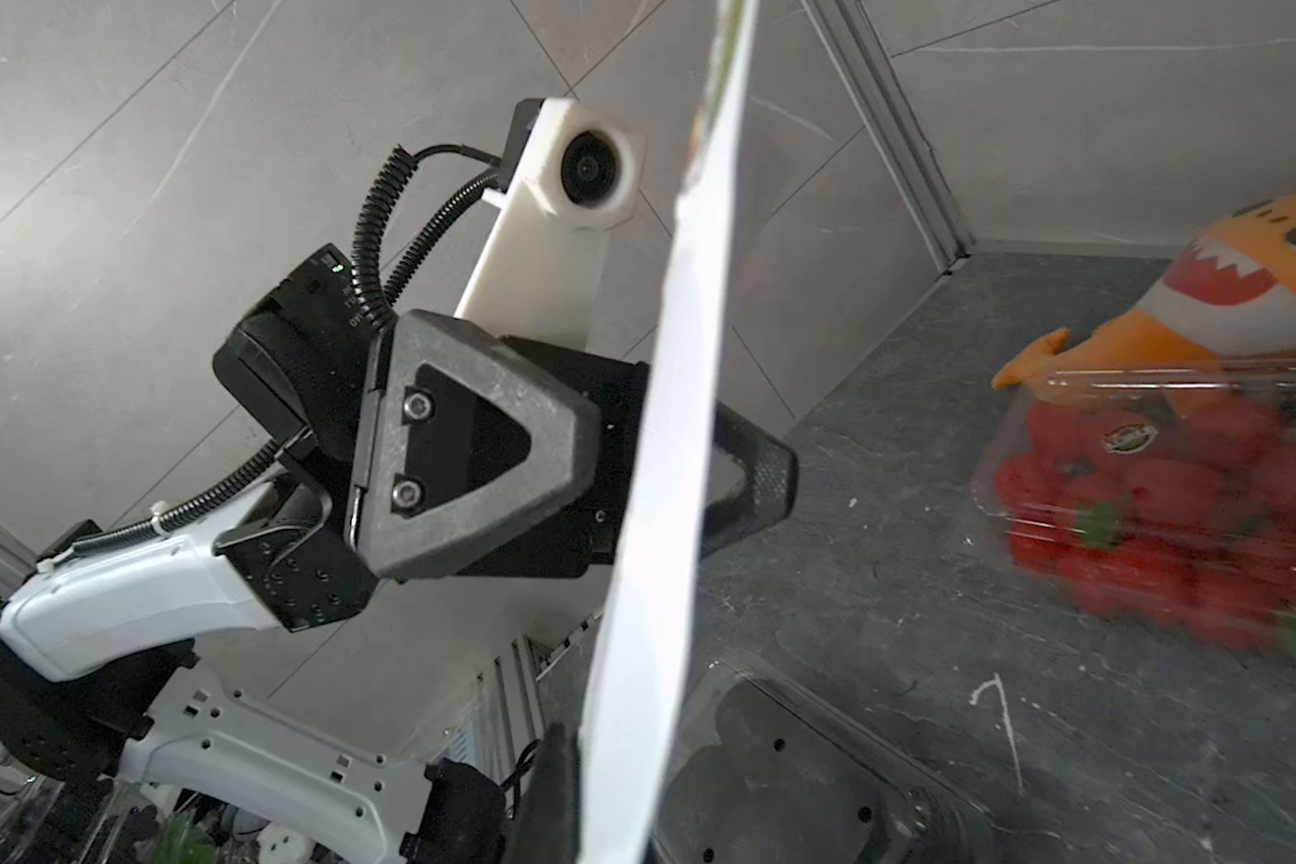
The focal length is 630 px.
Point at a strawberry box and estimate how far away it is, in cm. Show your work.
Location: (1266, 506)
Edge pixels: (1202, 641), (1271, 362)
Size in pixels = sqrt((1271 - 1202)^2 + (641 - 362)^2) = 287 px
Physical size: about 16.0 cm
Depth = focal length * physical size / size in pixels = 630 * 16.0 / 287 = 35.1 cm
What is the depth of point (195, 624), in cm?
30.9
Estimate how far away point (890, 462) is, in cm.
59.8
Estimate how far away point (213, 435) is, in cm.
65.1
